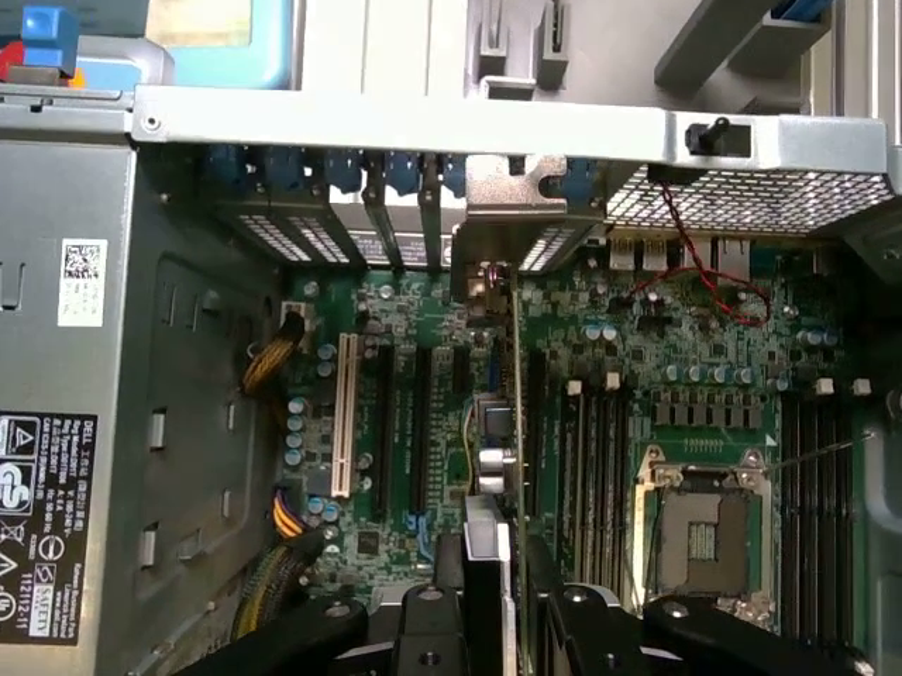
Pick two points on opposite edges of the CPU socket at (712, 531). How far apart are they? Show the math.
Real span ≈ 7.6 cm
Endpoints: (635, 529), (771, 533)
Span in the image = sqrt((771 - 635)^2 + (533 - 529)^2) = 136 px
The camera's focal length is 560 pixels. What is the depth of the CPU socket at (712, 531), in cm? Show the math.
Depth = focal length * real span / span in the image = 560 * 7.6 / 136 = 31.3 cm
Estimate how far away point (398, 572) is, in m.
0.297
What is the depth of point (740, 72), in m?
0.339
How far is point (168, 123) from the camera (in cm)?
15.9
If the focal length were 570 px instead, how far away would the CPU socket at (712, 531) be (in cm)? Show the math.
Depth = focal length * real span / span in the image = 570 * 7.6 / 136 = 31.9 cm
